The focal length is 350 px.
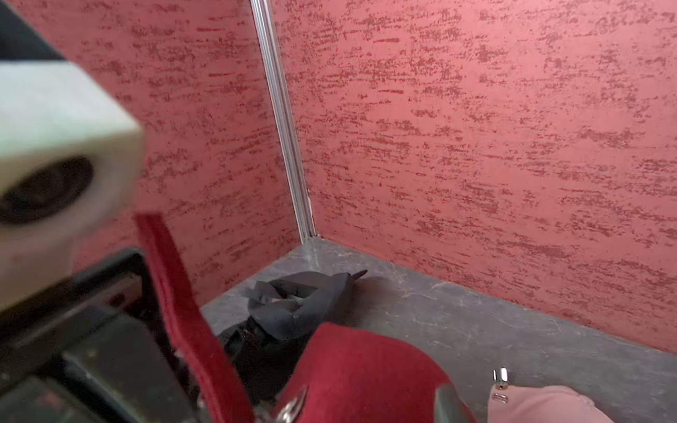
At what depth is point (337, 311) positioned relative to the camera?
619 mm

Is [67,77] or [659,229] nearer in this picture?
[67,77]

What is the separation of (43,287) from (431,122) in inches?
24.15

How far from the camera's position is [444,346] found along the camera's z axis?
1.940 feet

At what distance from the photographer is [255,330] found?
62.6 centimetres

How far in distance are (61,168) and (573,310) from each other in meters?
0.71

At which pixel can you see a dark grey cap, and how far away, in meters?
[298,303], 0.615 meters

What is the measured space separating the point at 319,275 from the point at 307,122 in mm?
370

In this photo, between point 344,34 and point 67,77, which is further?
point 344,34

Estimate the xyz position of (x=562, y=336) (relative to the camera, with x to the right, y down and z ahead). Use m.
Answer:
(0.389, 0.203, 0.551)

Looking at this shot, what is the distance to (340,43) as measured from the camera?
743 millimetres

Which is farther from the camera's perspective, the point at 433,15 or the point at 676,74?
the point at 433,15

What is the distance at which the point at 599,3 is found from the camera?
1.306ft

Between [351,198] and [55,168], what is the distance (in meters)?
0.84

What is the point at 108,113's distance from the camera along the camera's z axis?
3.06 inches

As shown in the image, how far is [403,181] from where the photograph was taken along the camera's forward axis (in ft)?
2.47

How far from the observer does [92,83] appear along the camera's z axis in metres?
0.08

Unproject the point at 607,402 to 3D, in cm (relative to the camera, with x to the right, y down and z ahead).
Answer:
(38.2, 25.3, 44.0)

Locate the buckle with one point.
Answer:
(287, 414)
